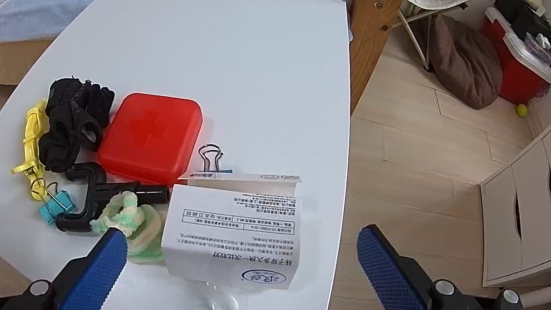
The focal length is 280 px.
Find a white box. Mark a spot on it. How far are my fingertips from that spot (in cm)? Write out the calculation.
Where the fingertips would meet: at (242, 228), depth ≈ 12.9 cm
White box: at (236, 230), depth ≈ 12.3 cm
Forward = object depth - fingertip depth = 12.3 - 12.9 = -0.6 cm
Right of the fingertips ≈ -0.3 cm
Down from the fingertips ≈ -0.1 cm
Straight-line distance = √(forward² + right² + down²) = √((-0.6)² + (-0.3)² + (-0.1)²) = 0.7 cm
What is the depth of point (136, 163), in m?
0.16
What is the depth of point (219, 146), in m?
0.19
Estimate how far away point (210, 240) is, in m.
0.12
